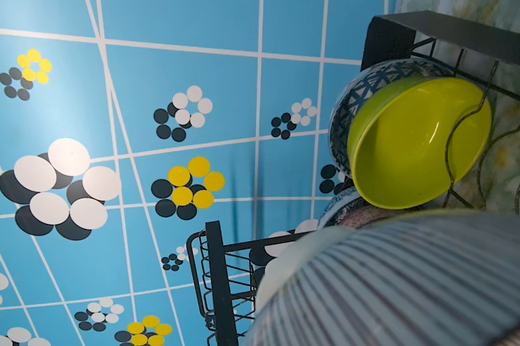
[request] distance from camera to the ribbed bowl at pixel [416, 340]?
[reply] Approximately 5.1 cm
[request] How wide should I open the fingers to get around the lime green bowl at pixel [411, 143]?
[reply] Approximately 11.4 cm
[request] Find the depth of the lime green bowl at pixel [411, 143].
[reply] Approximately 31.0 cm
